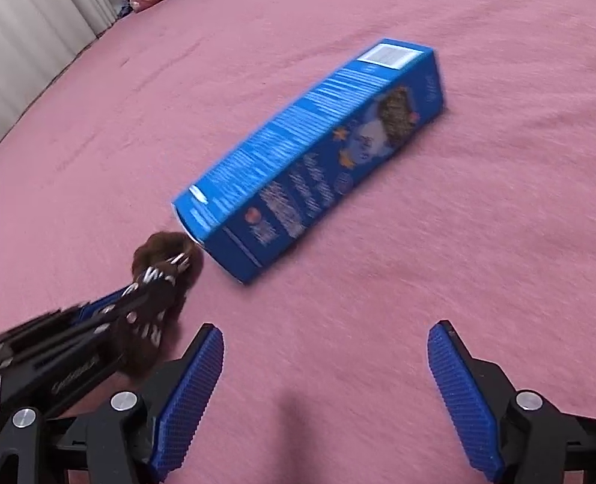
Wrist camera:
- point 442,213 range from camera: 181mm
- camera-nearest of point 222,399 and point 578,348: point 578,348
- point 590,62 depth value: 195mm
- point 248,292-to-point 104,161 depth gap: 202mm
- point 197,259 camera range: 233mm
